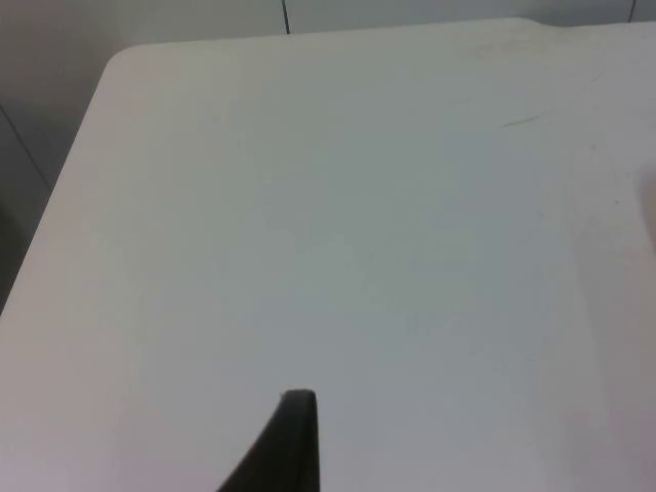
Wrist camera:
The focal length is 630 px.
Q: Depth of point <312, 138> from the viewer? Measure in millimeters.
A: 631 millimeters
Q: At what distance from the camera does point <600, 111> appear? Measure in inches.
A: 24.7 inches
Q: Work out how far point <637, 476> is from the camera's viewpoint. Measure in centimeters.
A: 38.9 centimeters
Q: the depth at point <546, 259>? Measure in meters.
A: 0.506 meters
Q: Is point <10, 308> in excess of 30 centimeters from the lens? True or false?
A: true
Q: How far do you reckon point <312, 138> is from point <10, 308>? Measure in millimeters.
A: 311 millimeters
